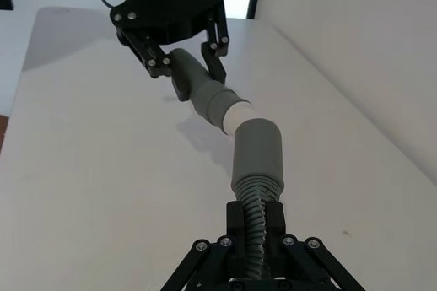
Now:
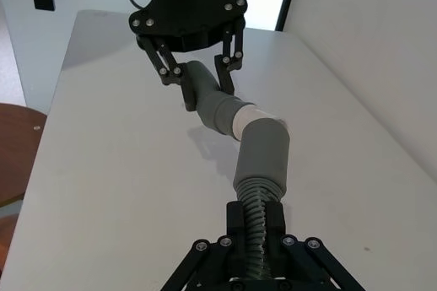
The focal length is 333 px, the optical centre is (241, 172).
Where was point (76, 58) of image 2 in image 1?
[39, 57]
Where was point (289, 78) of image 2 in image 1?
[263, 65]
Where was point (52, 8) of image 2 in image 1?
[11, 7]
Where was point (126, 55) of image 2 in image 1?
[94, 51]
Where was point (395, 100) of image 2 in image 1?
[369, 81]
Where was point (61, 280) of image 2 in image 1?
[34, 288]
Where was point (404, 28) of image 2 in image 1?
[373, 7]
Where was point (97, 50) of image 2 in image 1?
[61, 47]
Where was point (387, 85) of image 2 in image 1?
[360, 66]
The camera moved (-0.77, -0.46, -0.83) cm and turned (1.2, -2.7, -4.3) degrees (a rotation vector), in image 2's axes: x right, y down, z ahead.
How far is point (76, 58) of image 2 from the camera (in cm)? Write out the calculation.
Same point in image 1: (39, 57)
Lens distortion: small
Corrected for the turn = (39, 57) rotated by (-1.2, 2.7, 4.3) degrees = (70, 54)
Shift in x = 70 - 76 = -6 px, too small to triangulate
Depth by eye ~ 57.2 cm
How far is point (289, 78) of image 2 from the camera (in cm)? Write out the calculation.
Same point in image 1: (263, 65)
Lens distortion: small
Corrected for the turn = (263, 65) rotated by (-1.2, 2.7, 4.3) degrees = (286, 75)
Shift in x = 286 - 289 = -3 px, too small to triangulate
Depth by eye ~ 67.8 cm
